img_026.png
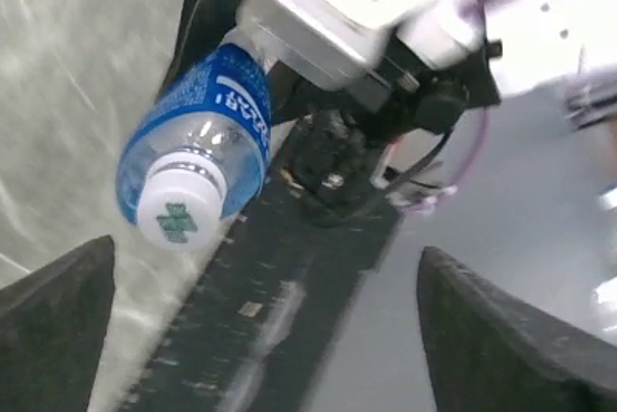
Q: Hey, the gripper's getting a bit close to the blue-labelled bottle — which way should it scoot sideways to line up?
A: left
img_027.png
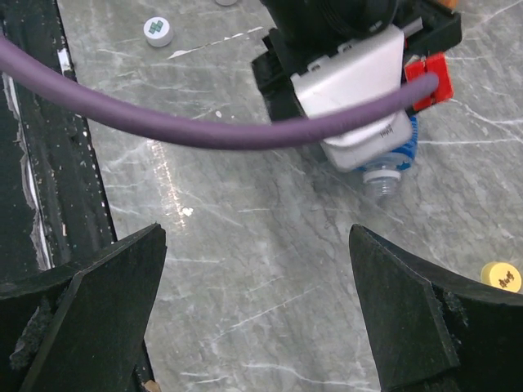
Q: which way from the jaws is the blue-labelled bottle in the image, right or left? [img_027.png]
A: right
